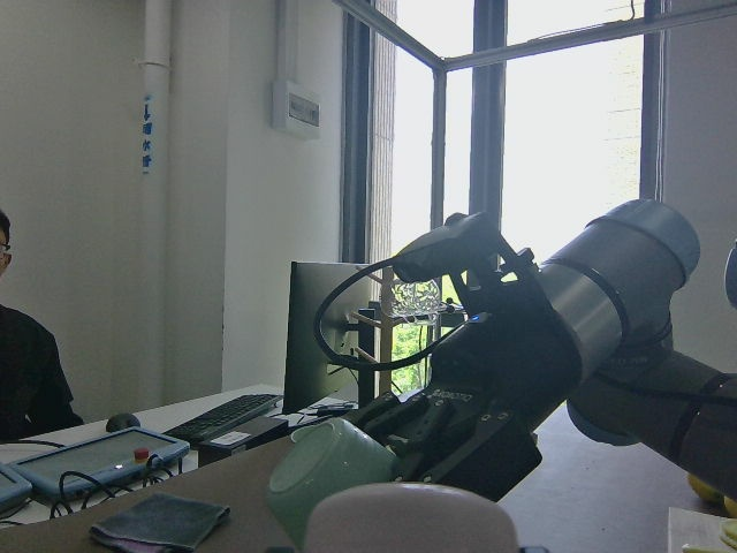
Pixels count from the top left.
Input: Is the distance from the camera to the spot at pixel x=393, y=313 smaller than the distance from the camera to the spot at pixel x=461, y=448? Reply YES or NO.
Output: NO
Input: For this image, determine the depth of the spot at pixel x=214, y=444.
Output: 43.4 inches
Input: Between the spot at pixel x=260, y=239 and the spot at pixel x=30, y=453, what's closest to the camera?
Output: The spot at pixel x=30, y=453
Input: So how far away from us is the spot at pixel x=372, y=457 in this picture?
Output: 10.7 inches
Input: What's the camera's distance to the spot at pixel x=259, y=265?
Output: 104.3 inches
